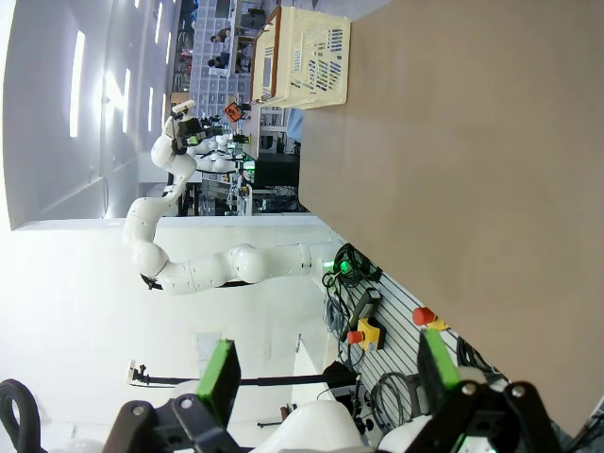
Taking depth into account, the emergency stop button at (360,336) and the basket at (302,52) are 31.3 inches apart.
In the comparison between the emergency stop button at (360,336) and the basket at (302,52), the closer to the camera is the basket.
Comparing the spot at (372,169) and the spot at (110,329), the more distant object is the spot at (110,329).
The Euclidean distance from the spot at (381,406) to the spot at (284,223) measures 53.5 inches.
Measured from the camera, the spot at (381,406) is 37.1 inches away.
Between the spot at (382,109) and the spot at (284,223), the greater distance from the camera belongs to the spot at (284,223).
